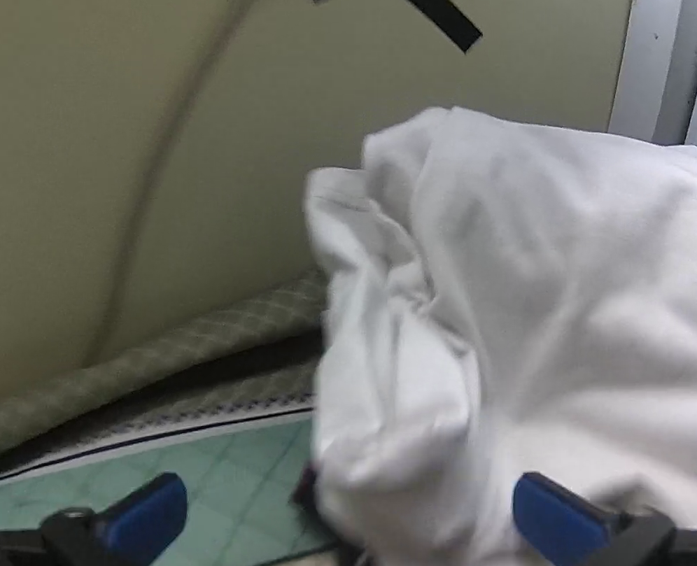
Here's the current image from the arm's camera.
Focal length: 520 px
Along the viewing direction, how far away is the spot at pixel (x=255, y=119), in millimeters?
232 mm

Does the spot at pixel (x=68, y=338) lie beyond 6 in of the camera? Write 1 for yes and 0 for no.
1

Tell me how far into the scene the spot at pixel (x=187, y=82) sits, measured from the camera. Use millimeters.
210 mm

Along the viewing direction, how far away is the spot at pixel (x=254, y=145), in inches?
9.4 in

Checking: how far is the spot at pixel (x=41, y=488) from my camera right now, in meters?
0.216 m

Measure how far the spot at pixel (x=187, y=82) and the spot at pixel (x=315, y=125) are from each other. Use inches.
2.6 in

